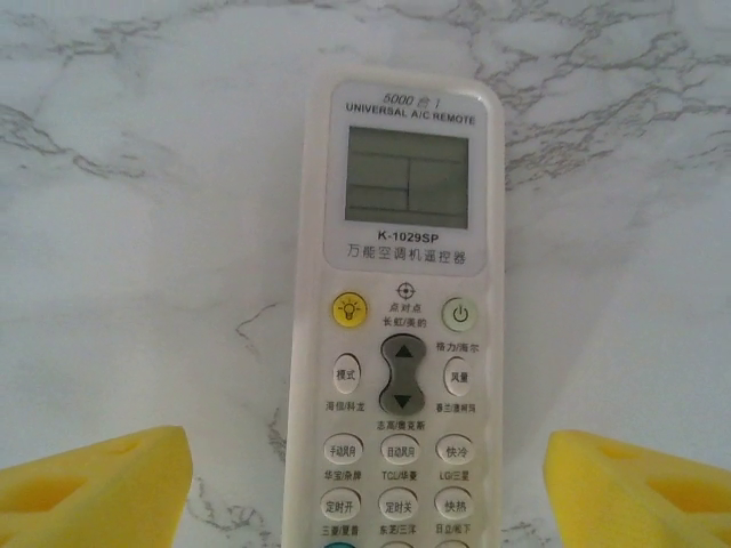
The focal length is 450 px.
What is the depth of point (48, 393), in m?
0.117
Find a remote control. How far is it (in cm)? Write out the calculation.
Pixel: (394, 428)
Opposite edges: (294, 307), (501, 309)
Size in pixels = sqrt((501 - 294)**2 + (309 - 307)**2) = 207 px
True size ~ 4.8 cm
Depth = focal length * true size / size in pixels = 450 * 4.8 / 207 = 10.4 cm
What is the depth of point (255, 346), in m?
0.121
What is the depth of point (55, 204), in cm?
12.2
